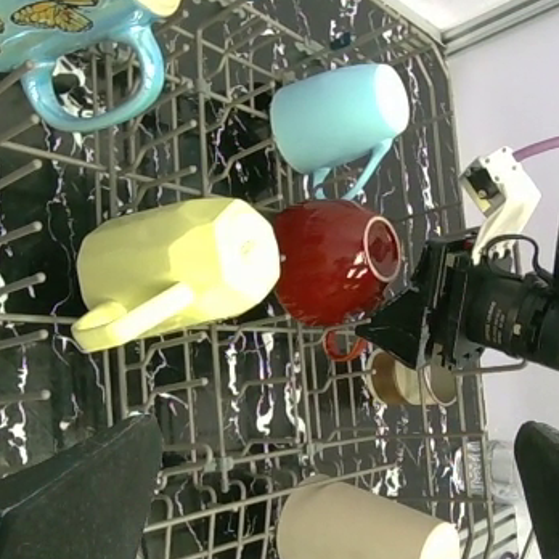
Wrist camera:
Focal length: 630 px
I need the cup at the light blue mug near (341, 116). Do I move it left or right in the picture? right
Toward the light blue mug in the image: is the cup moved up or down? up
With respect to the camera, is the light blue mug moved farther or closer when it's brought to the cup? closer
